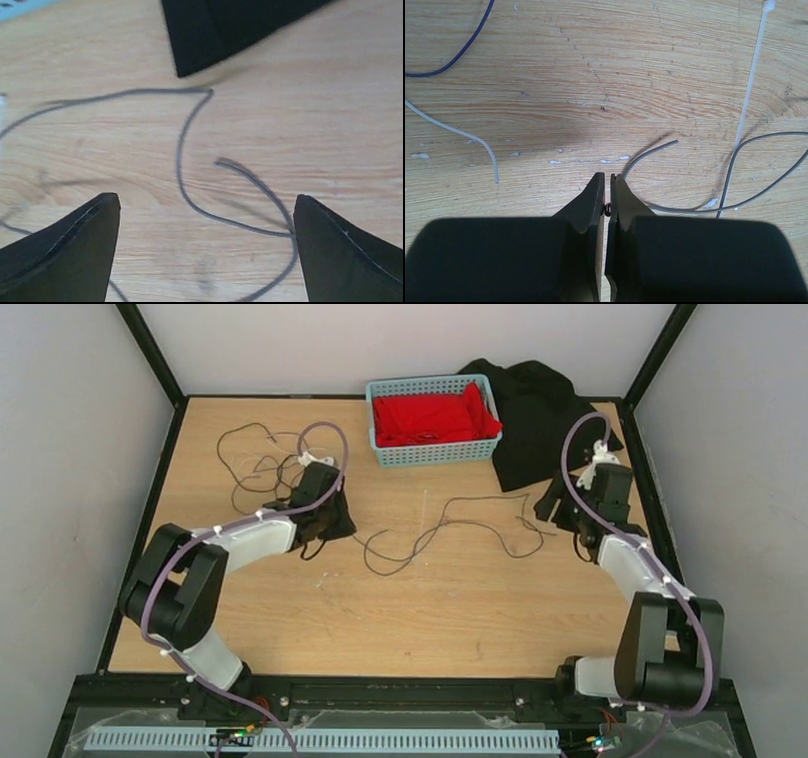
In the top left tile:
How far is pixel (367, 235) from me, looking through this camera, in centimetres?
I'd say 10.1 centimetres.
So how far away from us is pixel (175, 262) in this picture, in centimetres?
The depth is 29.4 centimetres.
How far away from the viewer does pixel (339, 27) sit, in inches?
Close to 10.6 inches.
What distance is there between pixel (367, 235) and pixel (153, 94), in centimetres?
Roughly 23.8 centimetres.
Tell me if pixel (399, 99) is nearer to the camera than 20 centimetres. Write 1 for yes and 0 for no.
0
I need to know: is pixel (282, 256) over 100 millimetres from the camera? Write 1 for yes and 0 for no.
1
